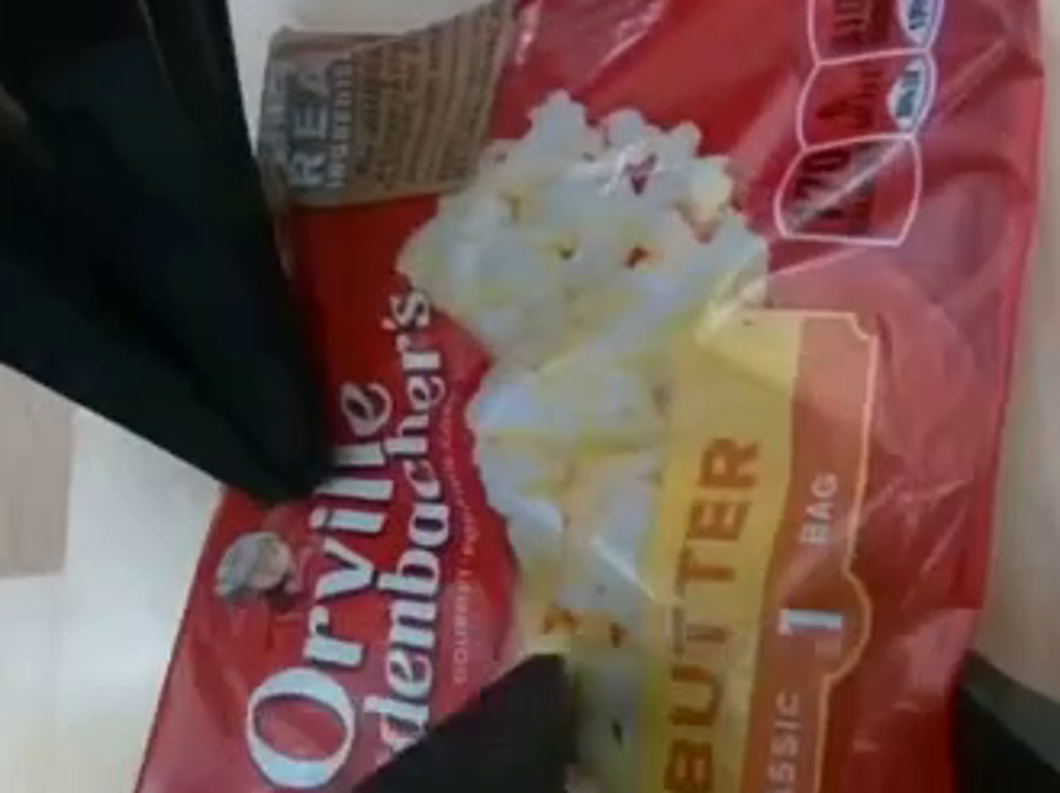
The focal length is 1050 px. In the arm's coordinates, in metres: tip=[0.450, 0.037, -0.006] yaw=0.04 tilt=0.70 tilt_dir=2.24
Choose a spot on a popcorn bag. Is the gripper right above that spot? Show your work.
Popcorn bag: at (658, 191)
Going straight down, the gripper lands at: (741, 700)
Offset right in the image ≈ -0.004 m
Offset up in the image ≈ 0.052 m
Image right, in the arm's axes = (cos(yaw), sin(yaw)) = (cos(0.04), sin(0.04)) = (0.999, 0.040)
Image up, in the arm's axes = (-sin(yaw), cos(yaw)) = (-0.040, 0.999)
Move = offset right × image right + offset up × image up = -0.004 × (0.999, 0.040) + 0.052 × (-0.040, 0.999) = (-0.006, 0.052) m
Goal = tip + move = (0.450, 0.037) + (-0.006, 0.052) = (0.444, 0.089) m
Length of the move = √((-0.006)² + 0.052²) = 0.052 m
Lined up (within 0.02 m)? 0.052 ≥ 0.02, so no
